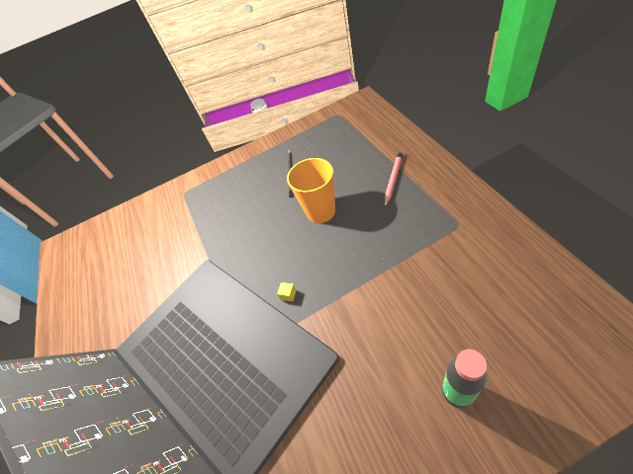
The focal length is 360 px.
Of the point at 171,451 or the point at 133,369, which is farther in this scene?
the point at 133,369

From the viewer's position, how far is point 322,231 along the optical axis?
687 mm

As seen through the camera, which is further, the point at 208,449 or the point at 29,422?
the point at 208,449

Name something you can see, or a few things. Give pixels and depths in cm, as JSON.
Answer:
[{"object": "cup", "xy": [312, 179], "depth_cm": 69.0}, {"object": "block", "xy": [287, 291], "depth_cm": 60.0}, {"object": "bottle", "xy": [464, 378], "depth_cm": 38.8}, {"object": "laptop", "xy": [167, 390], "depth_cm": 55.3}]

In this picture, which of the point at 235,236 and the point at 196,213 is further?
the point at 196,213

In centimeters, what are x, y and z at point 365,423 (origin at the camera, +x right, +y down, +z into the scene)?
(6.6, 25.0, 48.4)

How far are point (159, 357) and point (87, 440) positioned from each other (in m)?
0.168

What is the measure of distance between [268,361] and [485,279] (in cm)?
35.9

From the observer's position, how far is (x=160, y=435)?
48.4cm

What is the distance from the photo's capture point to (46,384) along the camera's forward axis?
47.6cm

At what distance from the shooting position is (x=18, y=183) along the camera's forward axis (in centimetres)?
223.4

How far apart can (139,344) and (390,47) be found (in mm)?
2277

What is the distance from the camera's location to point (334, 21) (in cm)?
170.0

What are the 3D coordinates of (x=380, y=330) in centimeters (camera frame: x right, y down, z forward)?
(9.8, 14.3, 55.3)

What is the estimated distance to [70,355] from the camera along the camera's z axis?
551 millimetres

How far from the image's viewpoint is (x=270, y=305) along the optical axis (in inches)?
23.77

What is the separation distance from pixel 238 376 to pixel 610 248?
132.5 centimetres

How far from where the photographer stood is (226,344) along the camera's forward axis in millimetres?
579
